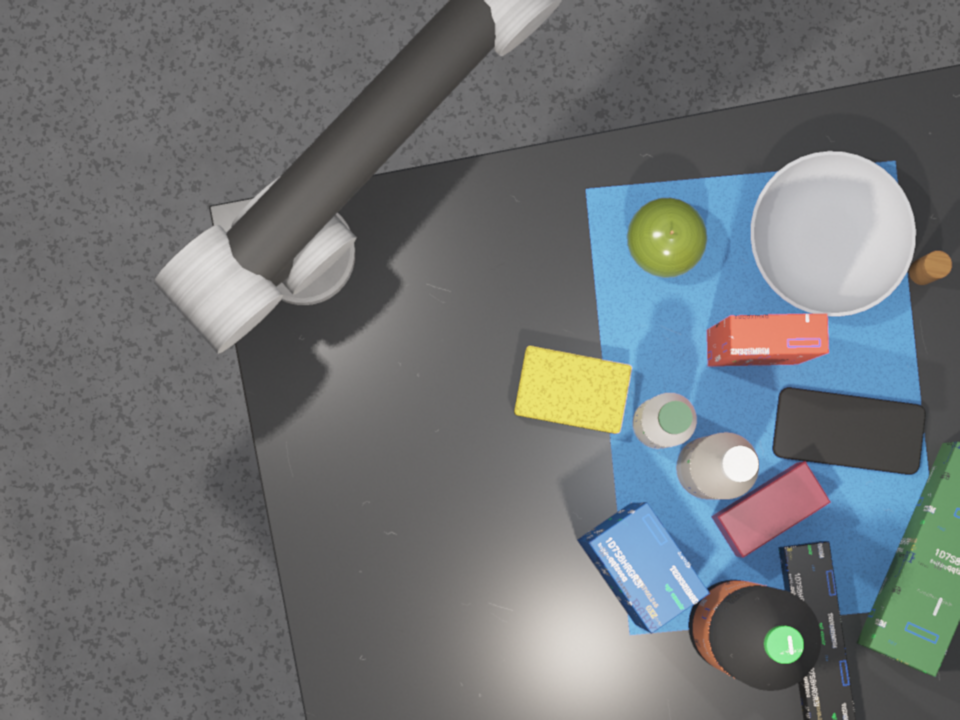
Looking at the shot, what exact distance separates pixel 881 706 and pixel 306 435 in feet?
2.001

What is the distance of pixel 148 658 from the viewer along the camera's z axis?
2837 millimetres

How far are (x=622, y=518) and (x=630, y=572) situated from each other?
0.050 meters

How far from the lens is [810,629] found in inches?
77.74

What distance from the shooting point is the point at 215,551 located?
2847 millimetres

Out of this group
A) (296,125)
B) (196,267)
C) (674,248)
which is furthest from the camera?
(296,125)

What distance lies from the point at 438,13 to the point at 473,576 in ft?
1.784

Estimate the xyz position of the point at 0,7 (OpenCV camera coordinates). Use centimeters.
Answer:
(-59.5, -43.7, 288.2)

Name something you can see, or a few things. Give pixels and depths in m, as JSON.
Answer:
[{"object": "bowl", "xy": [833, 233], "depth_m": 2.250}, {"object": "cylinder", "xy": [930, 268], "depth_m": 2.186}]

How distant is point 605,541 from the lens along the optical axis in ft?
6.791

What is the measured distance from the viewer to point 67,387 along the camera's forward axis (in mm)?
2855

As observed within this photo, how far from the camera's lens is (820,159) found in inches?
87.57

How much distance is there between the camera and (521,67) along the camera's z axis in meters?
2.895

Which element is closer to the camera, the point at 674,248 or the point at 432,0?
the point at 674,248

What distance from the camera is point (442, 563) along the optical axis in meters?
2.225

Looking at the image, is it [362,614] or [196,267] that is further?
[362,614]

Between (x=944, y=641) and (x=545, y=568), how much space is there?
0.381 meters

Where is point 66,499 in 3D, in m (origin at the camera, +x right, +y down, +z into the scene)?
(-0.507, 0.171, 2.846)
